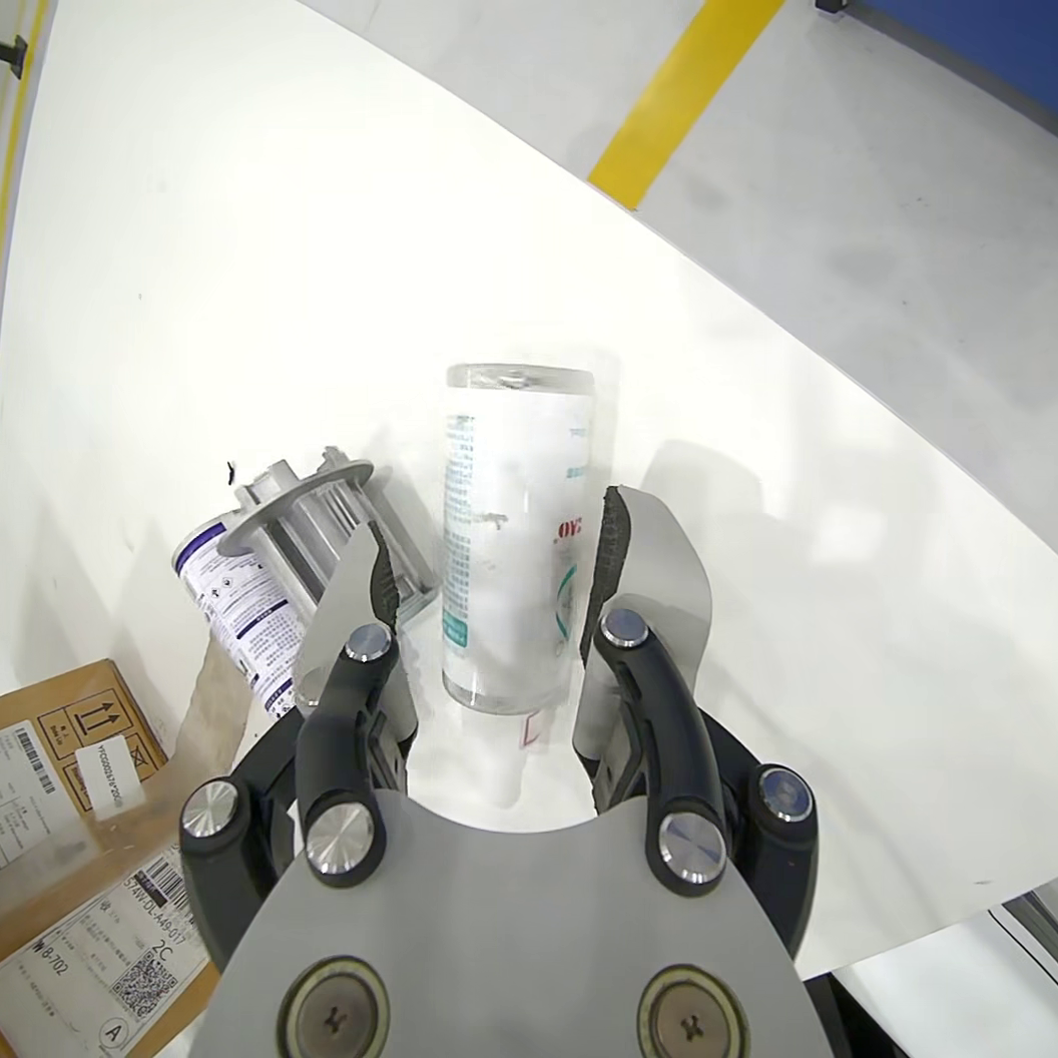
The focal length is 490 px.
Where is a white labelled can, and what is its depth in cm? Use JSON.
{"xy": [246, 607], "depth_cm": 16.8}
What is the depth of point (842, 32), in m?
0.564
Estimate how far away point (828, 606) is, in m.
0.117
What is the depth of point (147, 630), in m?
0.305
